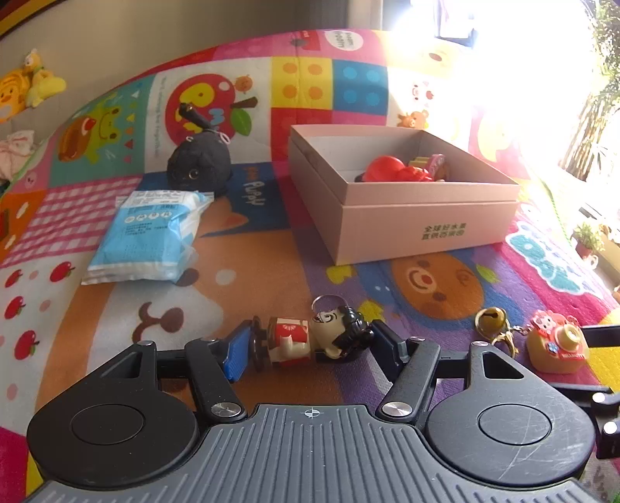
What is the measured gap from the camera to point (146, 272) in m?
0.180

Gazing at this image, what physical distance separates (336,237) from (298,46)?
1.296 feet

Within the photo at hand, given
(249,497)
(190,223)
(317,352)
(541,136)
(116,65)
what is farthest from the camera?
(116,65)

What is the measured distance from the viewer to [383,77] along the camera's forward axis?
0.425m

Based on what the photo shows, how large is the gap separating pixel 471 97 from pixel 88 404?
67.7 centimetres

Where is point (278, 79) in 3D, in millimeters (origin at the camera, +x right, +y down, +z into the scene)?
(-51, -279, 395)

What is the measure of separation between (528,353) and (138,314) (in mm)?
282

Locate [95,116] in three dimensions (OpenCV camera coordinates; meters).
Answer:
(-0.369, -0.239, 0.348)

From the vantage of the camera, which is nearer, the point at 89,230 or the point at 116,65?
the point at 89,230

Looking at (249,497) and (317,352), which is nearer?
(249,497)

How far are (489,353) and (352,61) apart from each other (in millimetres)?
494

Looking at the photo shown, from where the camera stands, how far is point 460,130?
1.607ft

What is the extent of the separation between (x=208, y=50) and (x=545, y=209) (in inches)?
29.41

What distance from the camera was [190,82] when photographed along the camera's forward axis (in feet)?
1.223

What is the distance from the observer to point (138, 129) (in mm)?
365

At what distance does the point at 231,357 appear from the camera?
0.101 m

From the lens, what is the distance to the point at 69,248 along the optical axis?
9.15 inches

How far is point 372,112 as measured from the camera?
0.444 m

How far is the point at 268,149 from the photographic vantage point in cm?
42.7

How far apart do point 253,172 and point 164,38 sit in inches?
42.02

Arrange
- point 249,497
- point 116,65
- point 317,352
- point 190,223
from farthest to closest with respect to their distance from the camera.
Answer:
point 116,65 > point 190,223 > point 317,352 > point 249,497

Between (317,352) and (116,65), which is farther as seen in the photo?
(116,65)

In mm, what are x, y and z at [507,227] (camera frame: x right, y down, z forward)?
(211, -30, 257)
